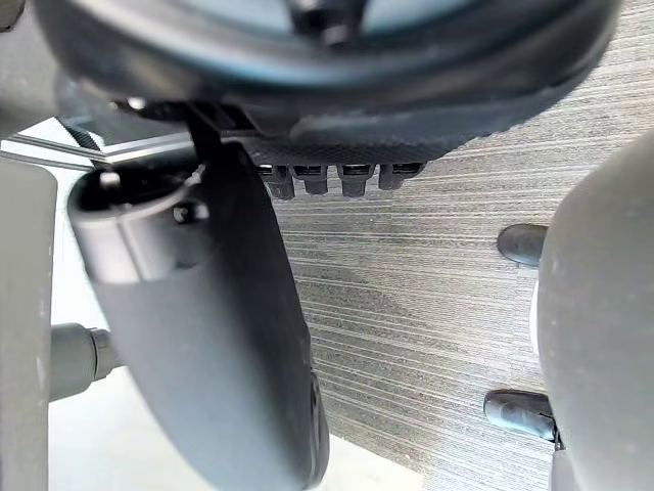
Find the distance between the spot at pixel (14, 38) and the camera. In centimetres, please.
16
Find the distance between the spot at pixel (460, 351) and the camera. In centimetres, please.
61
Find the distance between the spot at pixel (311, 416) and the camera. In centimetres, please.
8
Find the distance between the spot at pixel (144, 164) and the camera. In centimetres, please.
5
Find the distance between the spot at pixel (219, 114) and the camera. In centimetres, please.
6
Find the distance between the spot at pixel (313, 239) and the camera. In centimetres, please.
80
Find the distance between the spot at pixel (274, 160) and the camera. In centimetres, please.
9
